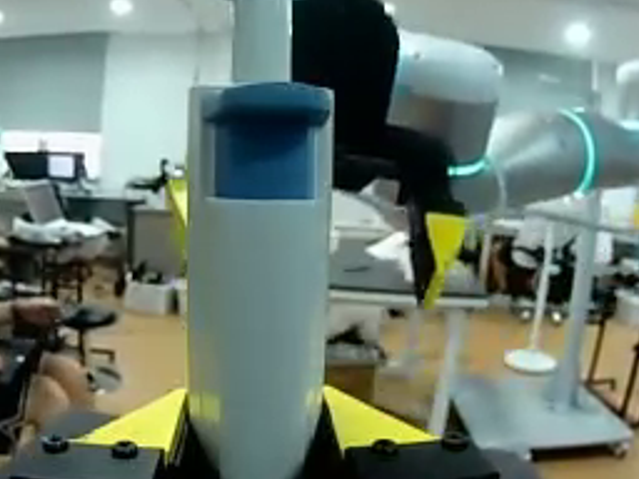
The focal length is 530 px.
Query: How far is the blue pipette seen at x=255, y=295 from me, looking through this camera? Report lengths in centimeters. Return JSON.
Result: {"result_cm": 7.9}
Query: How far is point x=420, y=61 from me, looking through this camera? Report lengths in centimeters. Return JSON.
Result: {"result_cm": 40.1}
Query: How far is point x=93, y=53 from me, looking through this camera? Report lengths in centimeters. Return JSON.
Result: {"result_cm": 508.1}
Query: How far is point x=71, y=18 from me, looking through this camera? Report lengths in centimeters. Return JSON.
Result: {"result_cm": 442.8}
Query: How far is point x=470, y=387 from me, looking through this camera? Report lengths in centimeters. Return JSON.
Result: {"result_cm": 257.2}
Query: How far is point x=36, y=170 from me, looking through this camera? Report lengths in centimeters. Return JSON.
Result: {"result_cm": 514.2}
